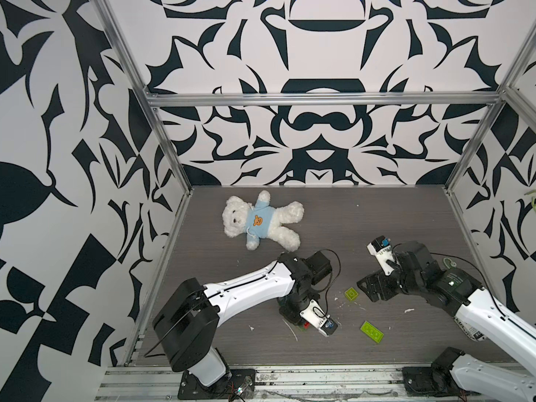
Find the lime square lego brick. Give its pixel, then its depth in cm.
(351, 293), 90.2 cm
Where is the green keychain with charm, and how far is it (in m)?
(448, 263), 0.998 m
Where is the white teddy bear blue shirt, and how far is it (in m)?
(256, 221), 1.010 m
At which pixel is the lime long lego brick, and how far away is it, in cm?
(370, 330), 84.2 cm
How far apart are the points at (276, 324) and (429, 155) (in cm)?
89.4
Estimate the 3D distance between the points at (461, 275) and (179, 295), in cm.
51.9
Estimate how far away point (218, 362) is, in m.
0.60
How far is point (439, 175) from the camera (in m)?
1.24
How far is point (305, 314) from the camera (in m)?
0.71
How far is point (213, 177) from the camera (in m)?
1.22
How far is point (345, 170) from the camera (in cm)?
122.1
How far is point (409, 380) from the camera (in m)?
0.76
